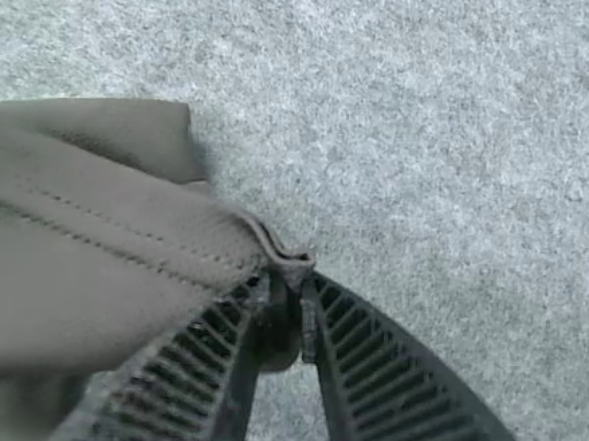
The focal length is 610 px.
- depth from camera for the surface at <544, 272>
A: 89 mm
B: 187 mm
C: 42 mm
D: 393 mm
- B
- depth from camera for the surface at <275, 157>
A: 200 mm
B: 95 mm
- A
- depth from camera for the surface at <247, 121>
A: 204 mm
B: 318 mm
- A
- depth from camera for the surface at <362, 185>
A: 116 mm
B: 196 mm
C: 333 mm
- B
